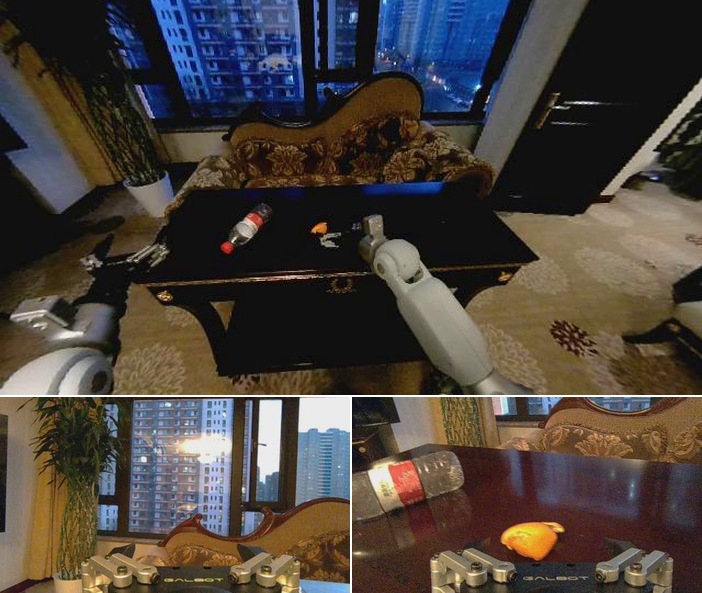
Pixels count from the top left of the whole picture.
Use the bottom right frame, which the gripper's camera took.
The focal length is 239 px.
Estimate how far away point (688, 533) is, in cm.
23.6
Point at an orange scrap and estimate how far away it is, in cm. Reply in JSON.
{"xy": [531, 540], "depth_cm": 21.4}
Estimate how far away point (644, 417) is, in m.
1.307
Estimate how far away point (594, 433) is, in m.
1.309
